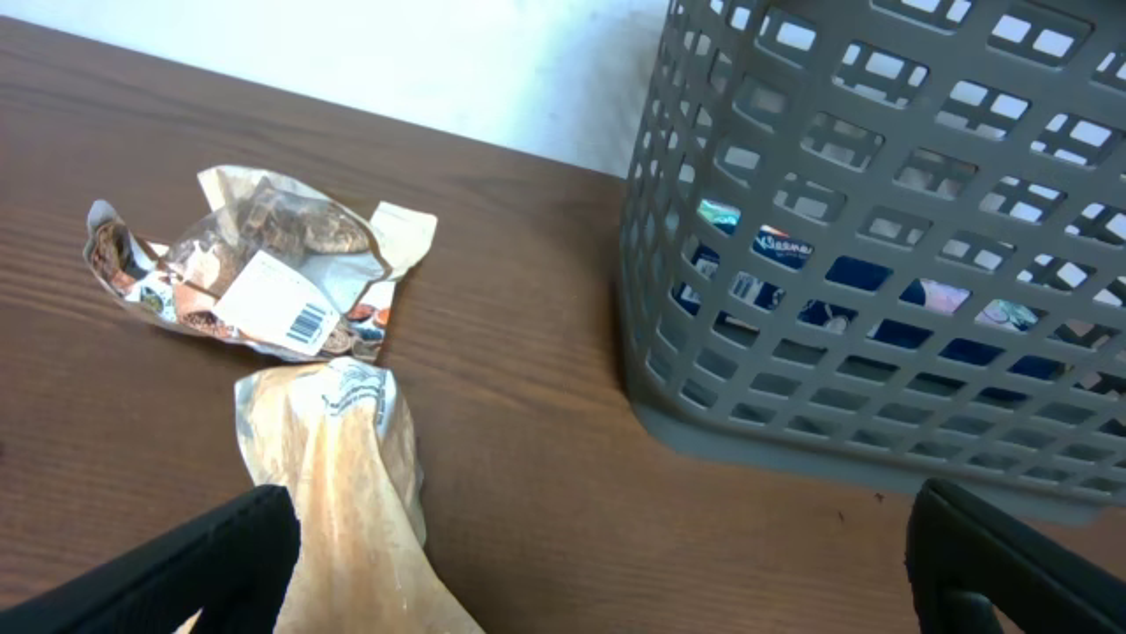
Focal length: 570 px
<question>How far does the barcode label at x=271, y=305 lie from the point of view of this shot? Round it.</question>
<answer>roughly 11 in</answer>
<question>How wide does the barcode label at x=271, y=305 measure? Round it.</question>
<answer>roughly 2 in</answer>
